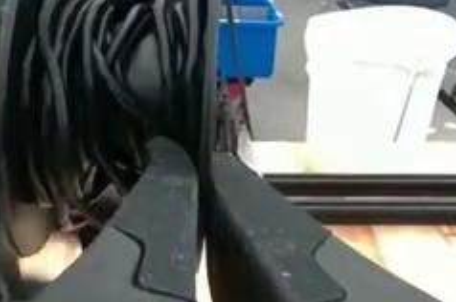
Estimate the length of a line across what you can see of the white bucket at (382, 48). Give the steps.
Real size ≈ 37.9 cm
Edge pixels: (310, 79), (444, 76)
Size in the image = sqrt((444 - 310)^2 + (79 - 76)^2) = 134 px
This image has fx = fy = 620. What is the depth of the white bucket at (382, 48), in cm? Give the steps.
Depth = focal length * real size / size in the image = 620 * 37.9 / 134 = 175.4 cm
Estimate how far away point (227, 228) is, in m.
0.081
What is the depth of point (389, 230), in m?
0.650
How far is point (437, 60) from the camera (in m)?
1.689
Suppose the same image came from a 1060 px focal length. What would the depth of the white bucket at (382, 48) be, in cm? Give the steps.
Depth = focal length * real size / size in the image = 1060 * 37.9 / 134 = 299.8 cm
